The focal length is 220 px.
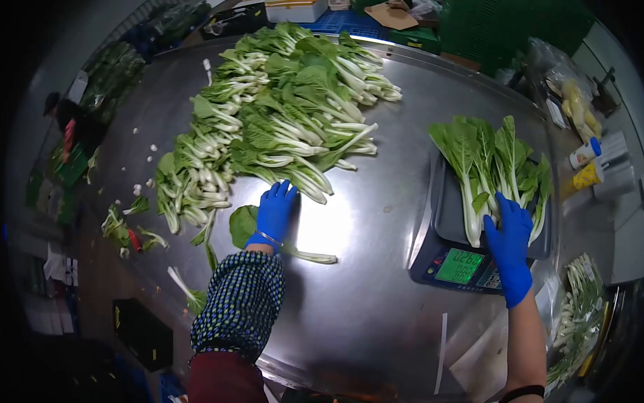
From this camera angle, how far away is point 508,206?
25.6 centimetres

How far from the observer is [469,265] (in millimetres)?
367

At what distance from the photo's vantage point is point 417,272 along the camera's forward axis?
1.351ft

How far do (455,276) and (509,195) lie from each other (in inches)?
8.23

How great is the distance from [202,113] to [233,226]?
13.28 inches

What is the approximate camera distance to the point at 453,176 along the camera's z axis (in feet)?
1.19

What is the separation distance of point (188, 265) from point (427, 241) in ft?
2.04

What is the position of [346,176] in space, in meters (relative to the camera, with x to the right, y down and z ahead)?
(0.061, -0.062, 0.533)

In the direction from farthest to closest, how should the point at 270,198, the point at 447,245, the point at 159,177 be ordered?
the point at 159,177 > the point at 270,198 > the point at 447,245

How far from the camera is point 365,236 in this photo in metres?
0.48

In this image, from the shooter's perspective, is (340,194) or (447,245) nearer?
(447,245)

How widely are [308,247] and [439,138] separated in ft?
1.25

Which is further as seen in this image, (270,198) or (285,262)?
(285,262)

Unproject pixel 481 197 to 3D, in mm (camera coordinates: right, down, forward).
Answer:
(270, -4, 295)

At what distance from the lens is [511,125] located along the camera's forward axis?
0.28 meters

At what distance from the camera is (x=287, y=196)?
0.46 meters

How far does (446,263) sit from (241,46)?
90.1 centimetres

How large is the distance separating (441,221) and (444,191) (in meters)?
0.06

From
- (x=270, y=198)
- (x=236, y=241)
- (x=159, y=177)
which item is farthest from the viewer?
(x=159, y=177)

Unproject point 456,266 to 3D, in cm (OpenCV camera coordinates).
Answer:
(28.0, 14.0, 37.6)

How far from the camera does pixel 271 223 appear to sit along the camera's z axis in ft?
1.43

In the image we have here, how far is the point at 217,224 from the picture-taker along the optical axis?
1.762 feet

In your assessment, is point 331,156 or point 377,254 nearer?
point 377,254
